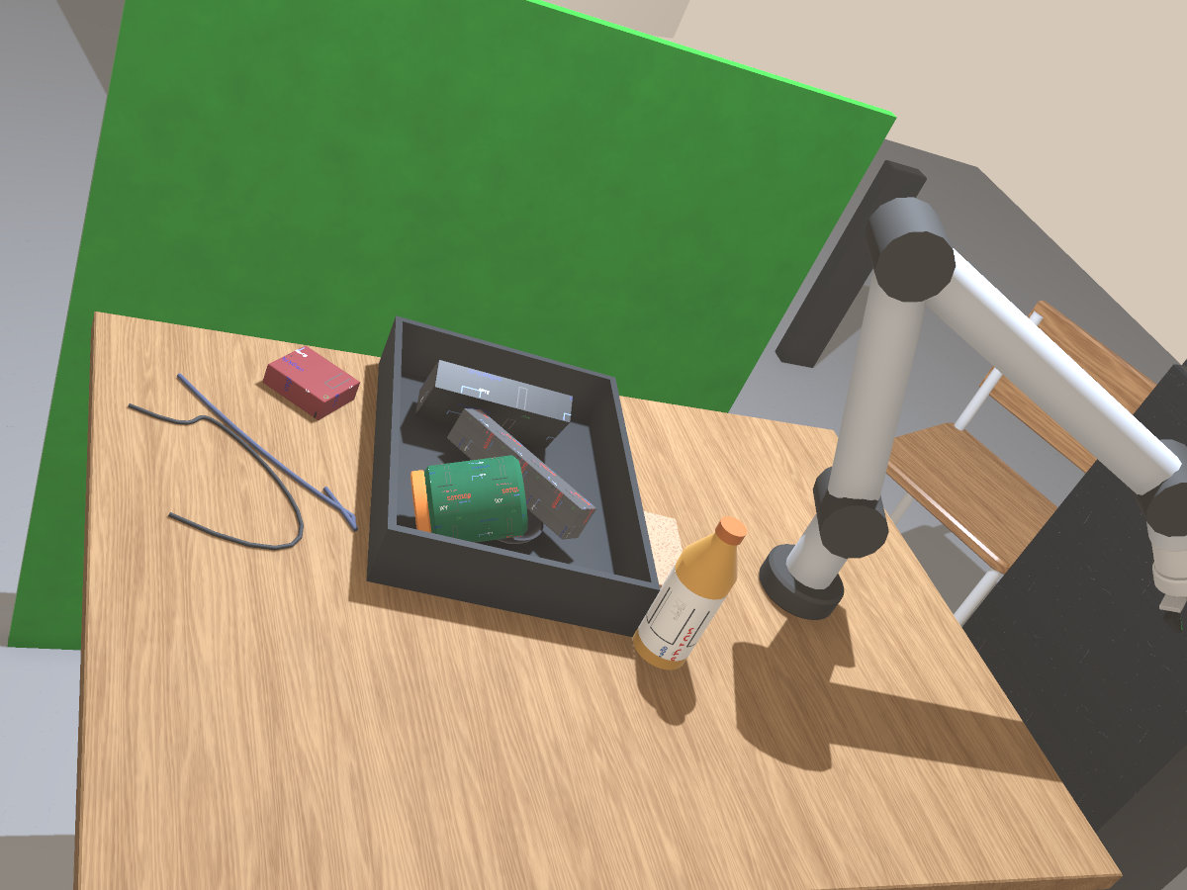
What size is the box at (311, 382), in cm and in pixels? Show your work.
Real size ≈ 9.4 cm
Edge pixels: (277, 359), (344, 405)
Size in pixels = √((344 − 277)² + (405 − 359)²) = 81 px
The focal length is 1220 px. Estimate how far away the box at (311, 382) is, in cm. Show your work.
Distance from the camera = focal length × real size ÷ size in pixels = 1220 × 9.4 ÷ 81 = 141.6 cm
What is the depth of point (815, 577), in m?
1.480
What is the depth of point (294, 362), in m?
1.446
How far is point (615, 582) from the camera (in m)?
1.291
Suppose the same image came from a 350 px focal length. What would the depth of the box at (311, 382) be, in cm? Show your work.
Distance from the camera = focal length × real size ÷ size in pixels = 350 × 9.4 ÷ 81 = 40.6 cm
